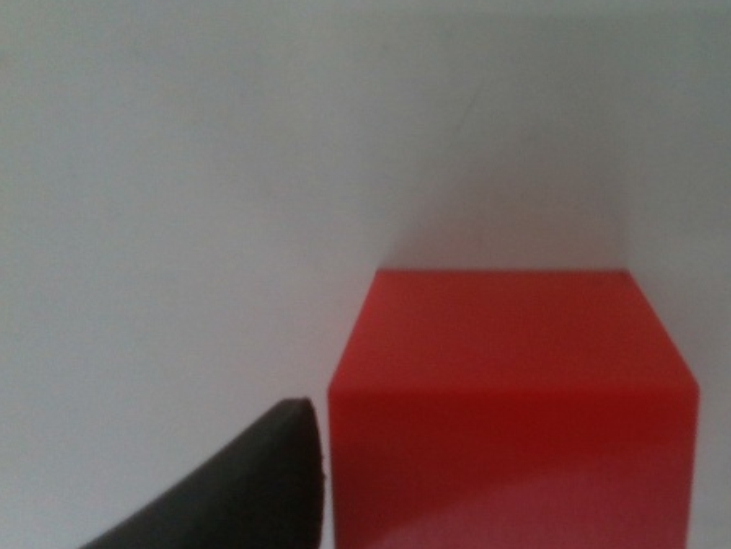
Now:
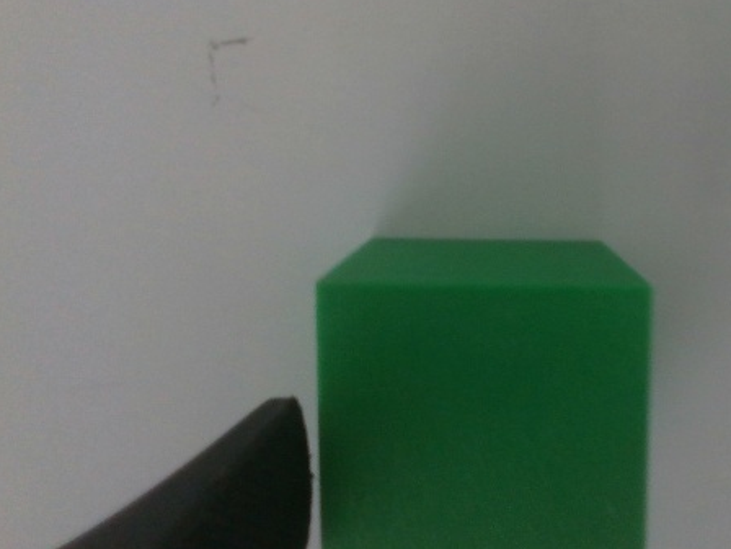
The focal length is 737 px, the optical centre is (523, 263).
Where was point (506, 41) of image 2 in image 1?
out of view
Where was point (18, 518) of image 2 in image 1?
out of view
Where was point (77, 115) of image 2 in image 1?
out of view
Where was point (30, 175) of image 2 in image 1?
out of view
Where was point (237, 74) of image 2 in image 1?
out of view
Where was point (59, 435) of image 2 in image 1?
out of view
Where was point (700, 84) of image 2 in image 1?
out of view
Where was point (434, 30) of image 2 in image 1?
out of view
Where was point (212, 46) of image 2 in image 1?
out of view
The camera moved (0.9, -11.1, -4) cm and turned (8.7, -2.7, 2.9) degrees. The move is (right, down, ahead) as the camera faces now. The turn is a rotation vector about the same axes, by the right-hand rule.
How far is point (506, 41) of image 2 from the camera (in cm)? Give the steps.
Same point in image 1: out of view, so can't triangulate
Depth ≈ 16.2 cm
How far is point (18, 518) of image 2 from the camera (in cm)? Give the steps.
Same point in image 1: out of view, so can't triangulate
Depth ≈ 17.1 cm
